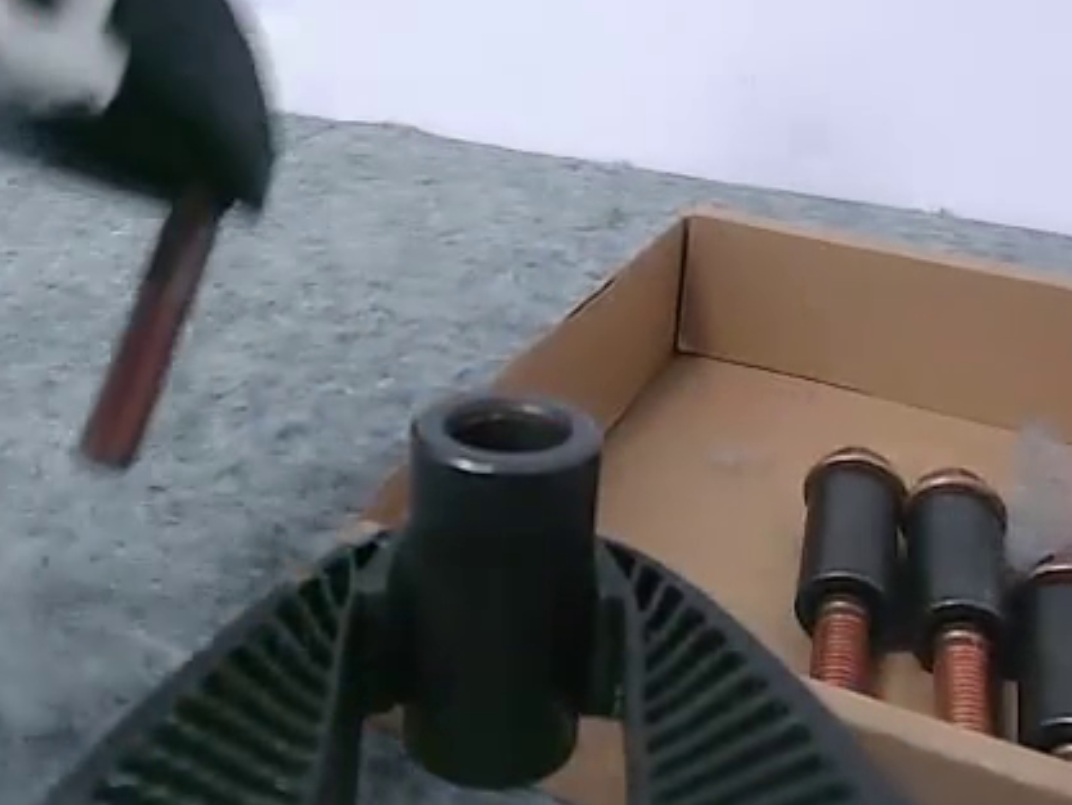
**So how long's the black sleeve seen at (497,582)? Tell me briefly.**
Somewhere around 3.8 centimeters.

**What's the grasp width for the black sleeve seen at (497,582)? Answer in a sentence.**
I'd say 2.0 centimeters.

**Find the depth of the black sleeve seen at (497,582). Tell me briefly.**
Close to 10.6 centimeters.

